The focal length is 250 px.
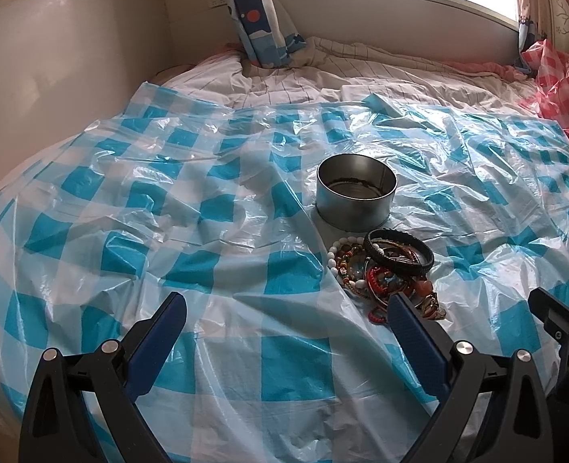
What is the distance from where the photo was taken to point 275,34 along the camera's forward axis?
74.7cm

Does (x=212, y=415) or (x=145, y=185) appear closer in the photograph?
(x=212, y=415)

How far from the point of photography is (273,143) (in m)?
0.450

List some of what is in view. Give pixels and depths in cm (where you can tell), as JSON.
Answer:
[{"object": "round metal tin", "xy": [355, 192]}, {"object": "curtain", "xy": [255, 15], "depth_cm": 68.0}, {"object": "blue-and-white checked plastic sheet", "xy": [206, 212], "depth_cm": 32.9}]

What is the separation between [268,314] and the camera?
0.216 m

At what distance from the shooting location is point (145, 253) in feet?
0.883

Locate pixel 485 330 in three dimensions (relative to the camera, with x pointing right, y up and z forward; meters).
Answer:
(0.175, -0.088, 0.150)

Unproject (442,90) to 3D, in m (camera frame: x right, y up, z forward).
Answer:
(0.539, 0.478, 0.618)

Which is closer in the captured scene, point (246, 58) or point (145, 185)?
point (145, 185)

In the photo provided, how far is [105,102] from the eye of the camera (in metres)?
0.589

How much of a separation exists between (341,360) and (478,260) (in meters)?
0.206

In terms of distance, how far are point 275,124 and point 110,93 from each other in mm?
635

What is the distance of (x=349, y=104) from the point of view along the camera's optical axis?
57.4cm

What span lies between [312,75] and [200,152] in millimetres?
613

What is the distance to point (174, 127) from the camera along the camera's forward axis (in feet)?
1.531

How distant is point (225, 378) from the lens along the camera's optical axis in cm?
16.8

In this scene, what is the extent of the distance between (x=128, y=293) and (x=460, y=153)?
1.810 ft
